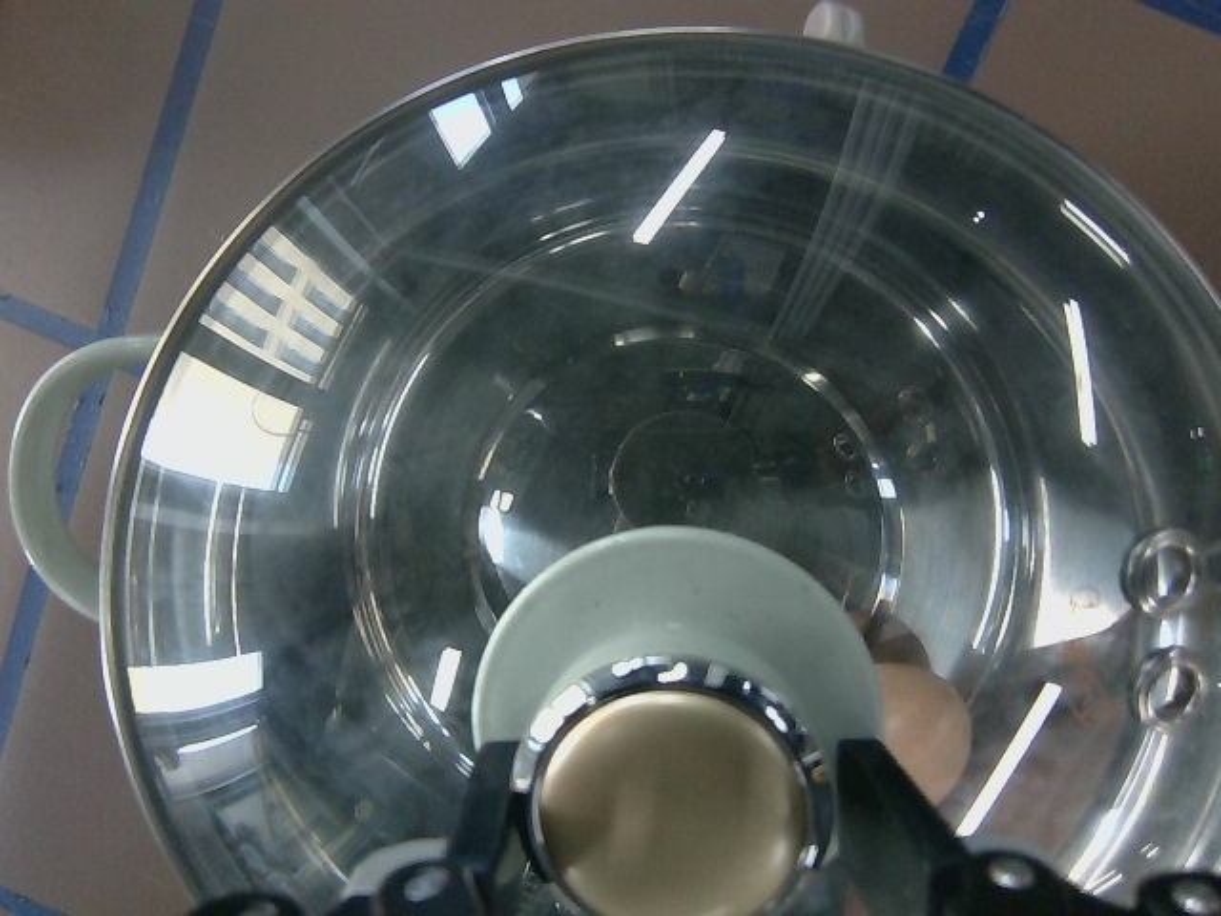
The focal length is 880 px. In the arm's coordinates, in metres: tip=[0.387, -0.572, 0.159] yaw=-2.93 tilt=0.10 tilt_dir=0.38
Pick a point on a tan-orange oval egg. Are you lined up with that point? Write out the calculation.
Tan-orange oval egg: pixel (926, 729)
Spot straight below the gripper: (681, 783)
Gap right in the picture ≈ 0.066 m
Gap up in the picture ≈ -0.027 m (as if seen from straight overhead; perspective puts the point's pixel above the landing spot)
Picture right, in the arm's axes = (cos(yaw), sin(yaw)) = (cos(-2.93), sin(-2.93)) = (-0.978, -0.210)
Picture up, in the arm's axes = (-sin(yaw), cos(yaw)) = (0.210, -0.978)
Move = gap right · picture right + gap up · picture up = 0.066 · (-0.978, -0.210) + (-0.027) · (0.210, -0.978) = (-0.070, 0.013) m
Target = tip + move = (0.387, -0.572) + (-0.070, 0.013) = (0.317, -0.559) m
Length of the move = √((-0.070)² + 0.013²) = 0.071 m
Lined up (within 0.02 m)? 0.071 ≥ 0.02, so no
